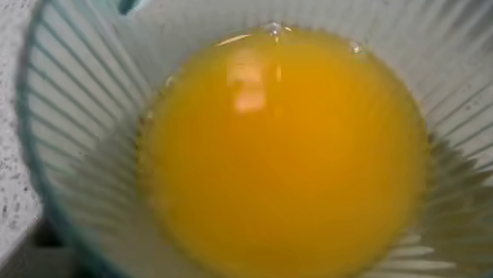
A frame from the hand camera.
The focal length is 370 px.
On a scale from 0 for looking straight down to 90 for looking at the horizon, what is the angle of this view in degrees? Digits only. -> 22
